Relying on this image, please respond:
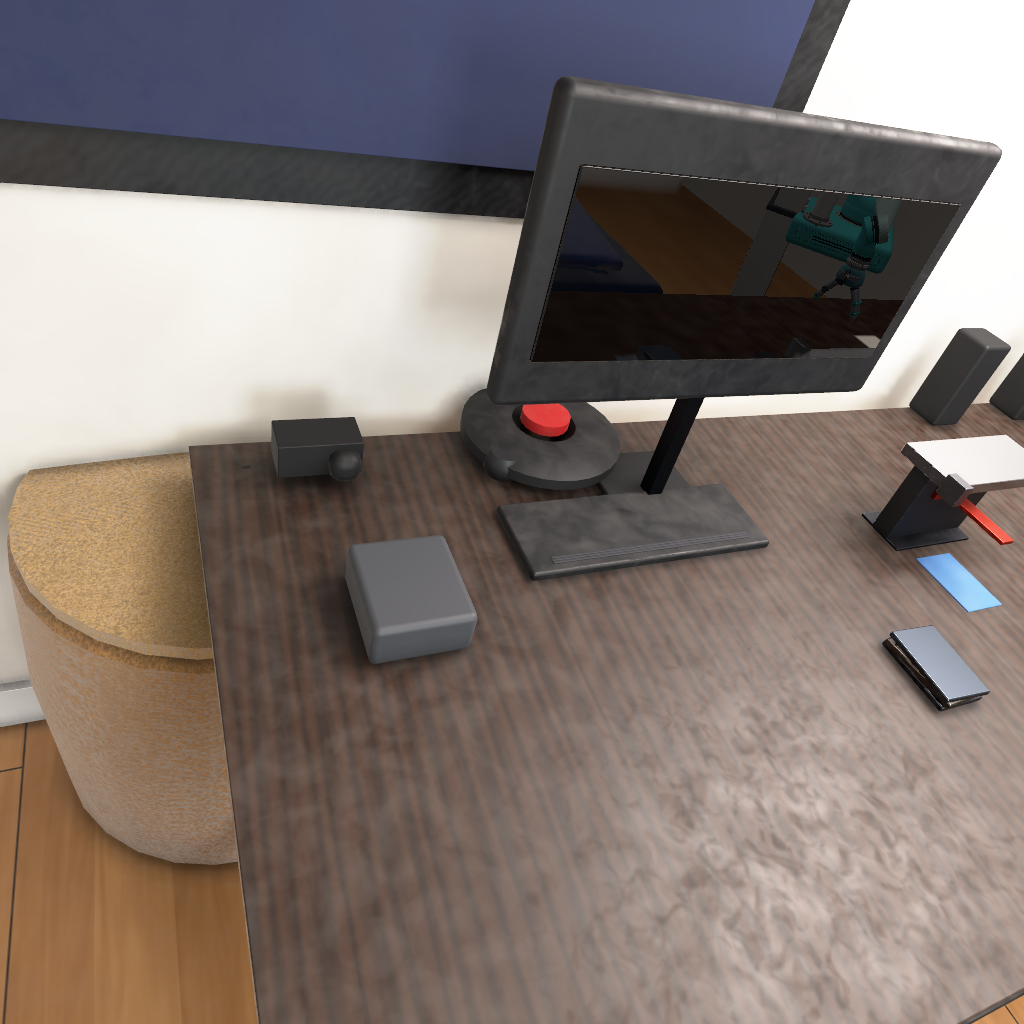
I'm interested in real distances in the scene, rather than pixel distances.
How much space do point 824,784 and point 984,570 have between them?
2.262 ft

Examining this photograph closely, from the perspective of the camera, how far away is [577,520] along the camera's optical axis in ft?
4.07

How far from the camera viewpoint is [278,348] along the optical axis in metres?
1.23

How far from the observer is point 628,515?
50.29 inches

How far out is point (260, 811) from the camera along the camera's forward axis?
2.626ft

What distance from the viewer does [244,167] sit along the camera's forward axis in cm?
102.1

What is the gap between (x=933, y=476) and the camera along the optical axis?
1.28 metres

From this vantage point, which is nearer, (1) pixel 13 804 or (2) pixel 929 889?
(2) pixel 929 889

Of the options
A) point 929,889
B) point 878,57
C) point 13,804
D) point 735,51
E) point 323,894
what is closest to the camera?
point 323,894

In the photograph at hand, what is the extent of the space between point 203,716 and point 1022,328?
2.11 m

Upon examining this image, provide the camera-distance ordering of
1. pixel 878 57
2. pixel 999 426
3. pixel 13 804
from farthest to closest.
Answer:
1. pixel 999 426
2. pixel 13 804
3. pixel 878 57

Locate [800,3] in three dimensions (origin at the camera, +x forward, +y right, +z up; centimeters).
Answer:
(112.6, 43.1, 76.0)

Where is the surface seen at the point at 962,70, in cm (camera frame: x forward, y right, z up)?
(134.0, 80.2, 78.6)

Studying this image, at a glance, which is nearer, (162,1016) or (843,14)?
(843,14)

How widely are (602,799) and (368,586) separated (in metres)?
0.39

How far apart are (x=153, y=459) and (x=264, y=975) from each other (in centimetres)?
86.6

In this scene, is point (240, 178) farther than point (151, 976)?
No

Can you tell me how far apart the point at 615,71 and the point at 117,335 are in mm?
831

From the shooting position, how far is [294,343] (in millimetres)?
1236

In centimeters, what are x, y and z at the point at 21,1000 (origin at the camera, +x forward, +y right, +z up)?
(124.5, -81.1, -80.7)

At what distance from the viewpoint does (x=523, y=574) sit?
1.15m

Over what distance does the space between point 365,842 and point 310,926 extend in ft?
0.31

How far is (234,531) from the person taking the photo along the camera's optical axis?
3.566ft
